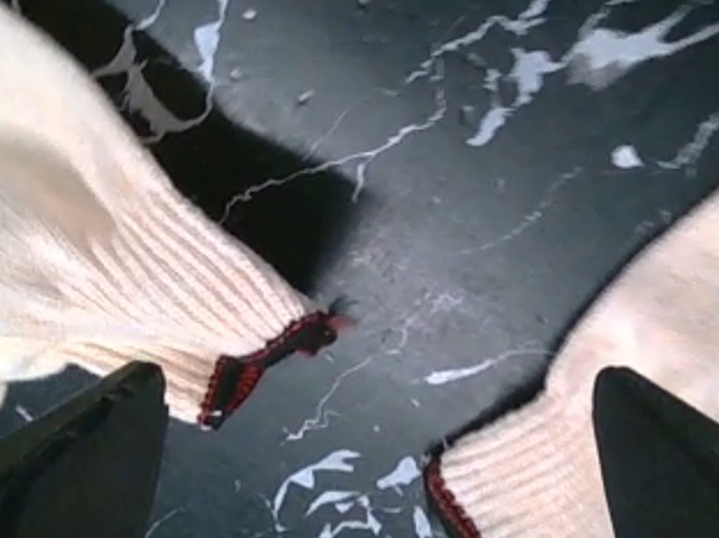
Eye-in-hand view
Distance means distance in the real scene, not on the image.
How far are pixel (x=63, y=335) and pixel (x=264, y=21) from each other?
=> 3.6in
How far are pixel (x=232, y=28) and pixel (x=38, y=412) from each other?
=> 5.1in
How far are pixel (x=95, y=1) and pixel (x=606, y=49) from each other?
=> 4.5in
